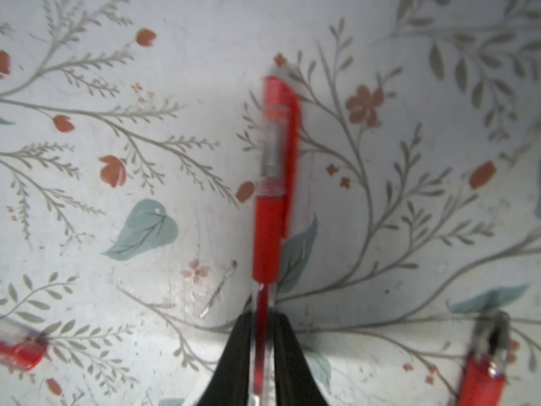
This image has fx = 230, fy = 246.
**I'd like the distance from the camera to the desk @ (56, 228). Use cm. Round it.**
9 cm

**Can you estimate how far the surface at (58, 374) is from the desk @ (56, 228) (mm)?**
68 mm

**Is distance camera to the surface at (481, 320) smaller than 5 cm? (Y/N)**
N

